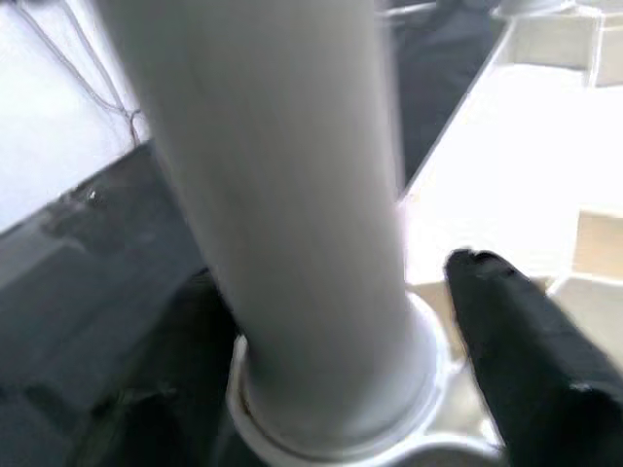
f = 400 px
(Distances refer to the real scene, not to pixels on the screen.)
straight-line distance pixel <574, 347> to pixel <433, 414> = 39mm
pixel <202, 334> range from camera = 72mm
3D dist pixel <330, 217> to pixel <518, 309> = 38mm
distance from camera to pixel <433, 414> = 89mm
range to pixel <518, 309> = 69mm
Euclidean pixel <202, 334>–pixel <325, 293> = 25mm
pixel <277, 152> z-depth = 54mm
